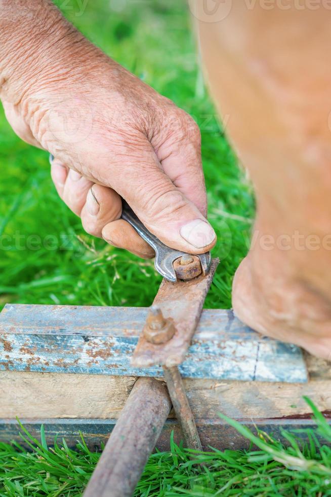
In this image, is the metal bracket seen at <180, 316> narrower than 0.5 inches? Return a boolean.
False
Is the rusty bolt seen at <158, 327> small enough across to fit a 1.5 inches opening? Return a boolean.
True
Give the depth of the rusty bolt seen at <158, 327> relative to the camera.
That's 17 inches.
